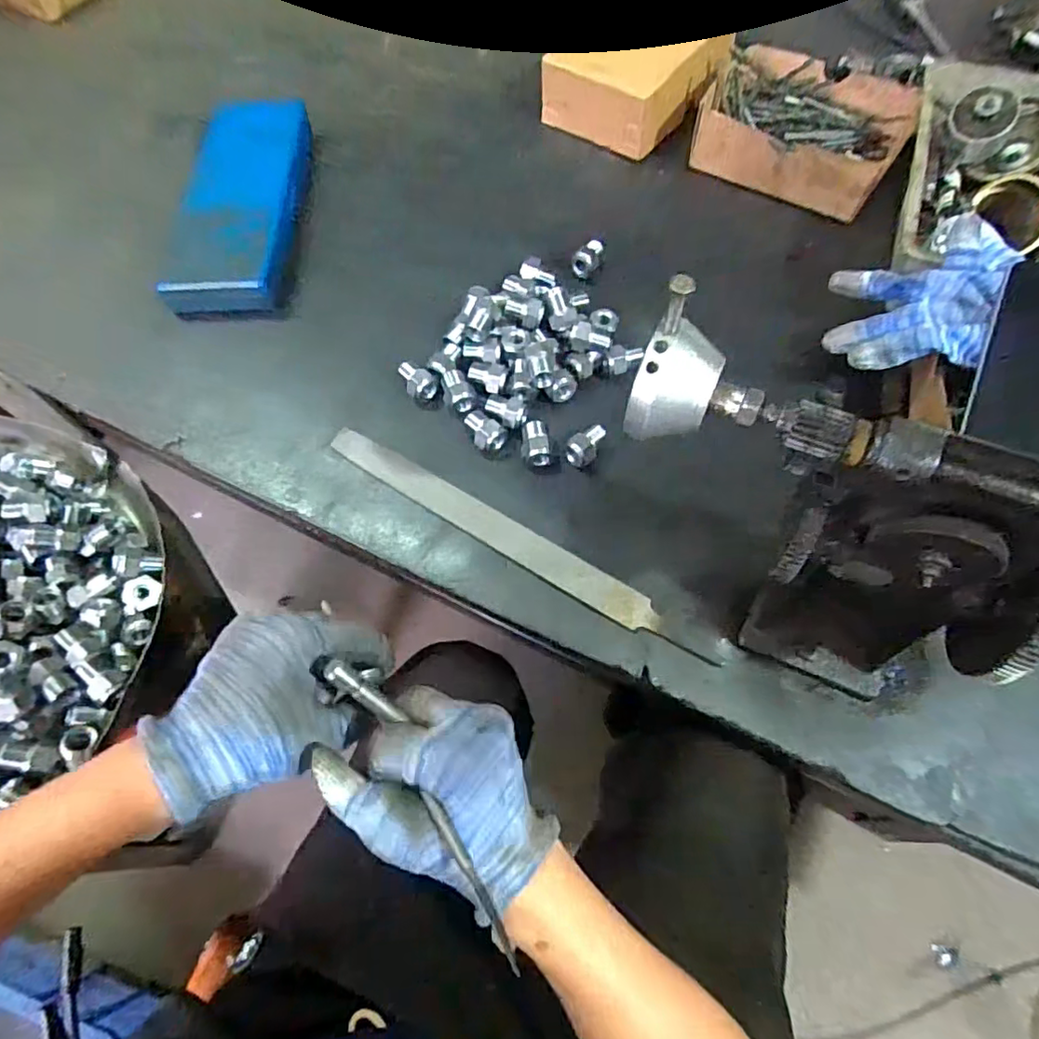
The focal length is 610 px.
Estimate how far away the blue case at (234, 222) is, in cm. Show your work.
Edge pixels: (261, 100), (216, 316)
Physical size ~ 19.5 cm
Apparent size = sqrt((261 - 216)**2 + (316 - 100)**2) = 221 px
Distance = focal length * physical size / apparent size = 610 * 19.5 / 221 = 53.8 cm
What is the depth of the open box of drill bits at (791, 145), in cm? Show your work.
Edge pixels: (705, 91), (896, 158)
Physical size ~ 18.4 cm
Apparent size = sqrt((896 - 705)**2 + (158 - 91)**2) = 202 px
Distance = focal length * physical size / apparent size = 610 * 18.4 / 202 = 55.6 cm
